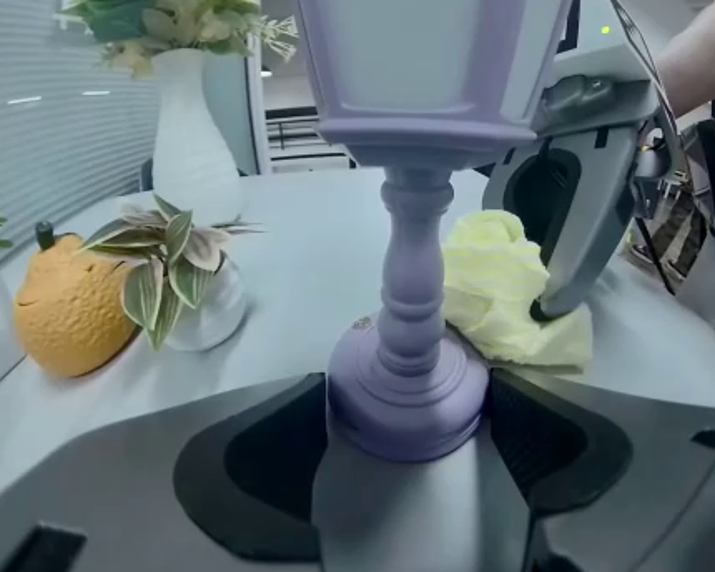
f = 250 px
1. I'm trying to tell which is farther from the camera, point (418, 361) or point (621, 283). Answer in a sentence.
Point (621, 283) sits farther back.
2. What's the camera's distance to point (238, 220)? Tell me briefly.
Close to 0.32 m.
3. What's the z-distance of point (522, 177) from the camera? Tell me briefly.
Somewhere near 0.12 m.
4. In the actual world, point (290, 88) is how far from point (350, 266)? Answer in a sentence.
It's about 3.35 m.
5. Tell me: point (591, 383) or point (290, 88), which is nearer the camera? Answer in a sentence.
Point (591, 383) is in front.
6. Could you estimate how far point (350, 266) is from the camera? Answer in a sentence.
I'd say 0.21 m.
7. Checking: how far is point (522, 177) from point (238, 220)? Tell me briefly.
About 0.32 m, straight-line.
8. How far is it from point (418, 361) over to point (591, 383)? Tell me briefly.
roughly 0.11 m
